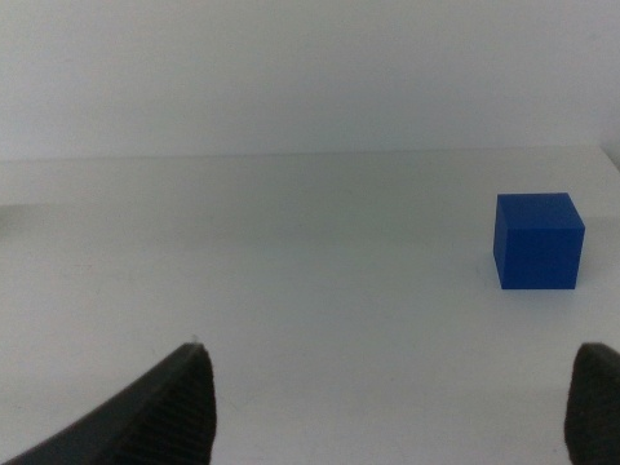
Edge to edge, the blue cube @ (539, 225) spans 6.0 cm.
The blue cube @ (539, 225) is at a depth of 39.0 cm.
